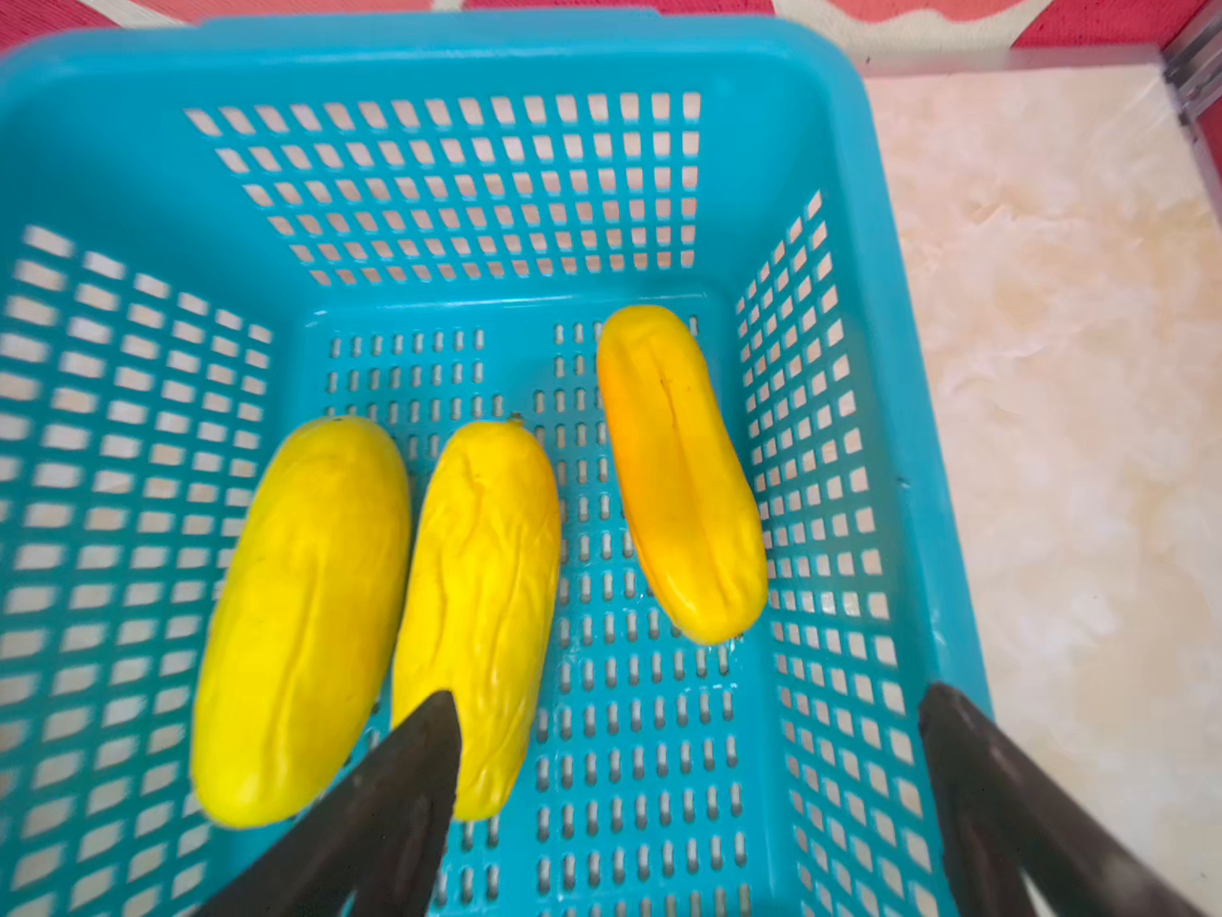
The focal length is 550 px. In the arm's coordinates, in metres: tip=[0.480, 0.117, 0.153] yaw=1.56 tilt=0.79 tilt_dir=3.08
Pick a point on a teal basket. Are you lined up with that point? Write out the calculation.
Teal basket: at (411, 34)
Spot straight below the gripper: (671, 662)
Error right in the picture ~ -0.081 m
Error up in the picture ~ 0.166 m
Picture right, in the arm's axes = (cos(yaw), sin(yaw)) = (cos(1.56), sin(1.56)) = (0.011, 1.000)
Picture up, in the arm's axes = (-sin(yaw), cos(yaw)) = (-1.000, 0.011)
Move = error right * picture right + error up * picture up = -0.081 * (0.011, 1.000) + 0.166 * (-1.000, 0.011) = (-0.167, -0.079) m
Target = tip + move = (0.480, 0.117) + (-0.167, -0.079) = (0.313, 0.038) m
Length of the move = sqrt((-0.167)**2 + (-0.079)**2) = 0.185 m
Lined up (within 0.02 m)? 0.185 >= 0.02, so no
